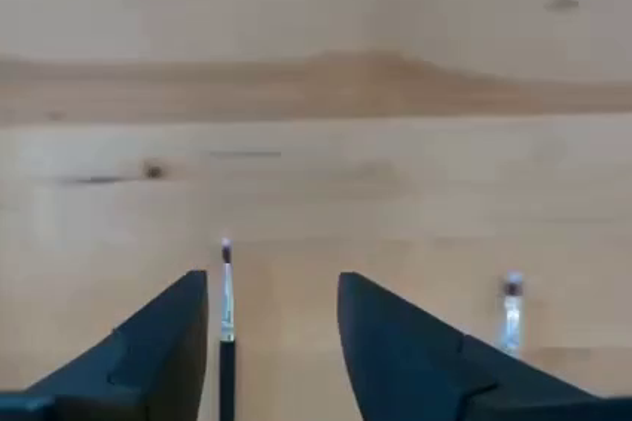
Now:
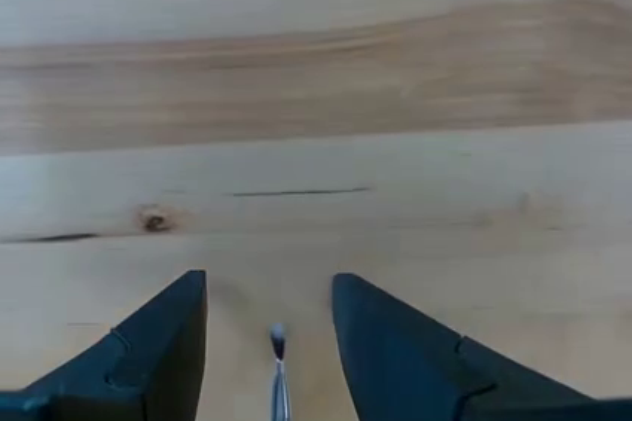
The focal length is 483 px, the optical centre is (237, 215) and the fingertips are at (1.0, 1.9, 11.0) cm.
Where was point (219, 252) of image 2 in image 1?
[195, 191]
